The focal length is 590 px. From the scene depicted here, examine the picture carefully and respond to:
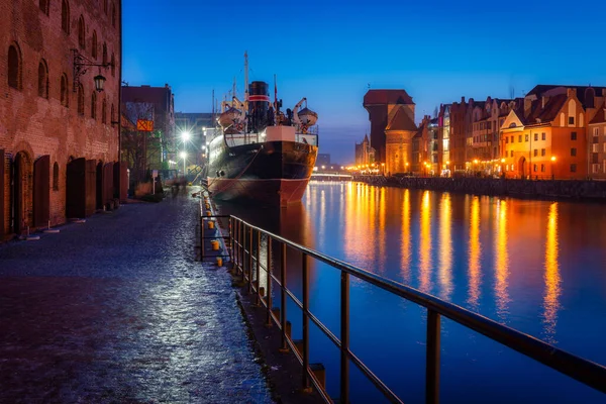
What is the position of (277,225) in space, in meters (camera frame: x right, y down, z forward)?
(-1.44, 1.32, 32.84)

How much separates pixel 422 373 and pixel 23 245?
1187cm

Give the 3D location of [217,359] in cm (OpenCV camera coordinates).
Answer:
(-88, 162, 607)

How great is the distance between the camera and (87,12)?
27312 mm

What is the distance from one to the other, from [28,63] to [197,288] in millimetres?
12645

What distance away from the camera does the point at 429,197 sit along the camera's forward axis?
68812 millimetres

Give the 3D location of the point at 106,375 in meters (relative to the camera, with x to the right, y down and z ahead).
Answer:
(-1.85, 1.63, 5.53)

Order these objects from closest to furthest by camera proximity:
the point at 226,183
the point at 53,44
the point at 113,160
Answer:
1. the point at 53,44
2. the point at 113,160
3. the point at 226,183

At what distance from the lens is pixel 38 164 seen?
19719 millimetres

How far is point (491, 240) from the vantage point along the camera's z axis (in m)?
26.8

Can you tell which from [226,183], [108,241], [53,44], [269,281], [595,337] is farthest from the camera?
[226,183]

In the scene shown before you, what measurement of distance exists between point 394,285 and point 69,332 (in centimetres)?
499

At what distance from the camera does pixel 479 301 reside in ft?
47.5

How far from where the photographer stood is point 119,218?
26.3 metres

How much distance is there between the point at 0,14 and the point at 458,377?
50.0 ft

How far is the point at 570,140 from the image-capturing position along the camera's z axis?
251ft

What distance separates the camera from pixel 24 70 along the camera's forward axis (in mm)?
18438

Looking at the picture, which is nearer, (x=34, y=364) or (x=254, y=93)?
(x=34, y=364)

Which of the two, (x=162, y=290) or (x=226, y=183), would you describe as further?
(x=226, y=183)

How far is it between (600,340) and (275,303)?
21.6 ft

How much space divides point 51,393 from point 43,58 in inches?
713

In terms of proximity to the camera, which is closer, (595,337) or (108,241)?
(595,337)

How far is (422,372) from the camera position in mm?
9461
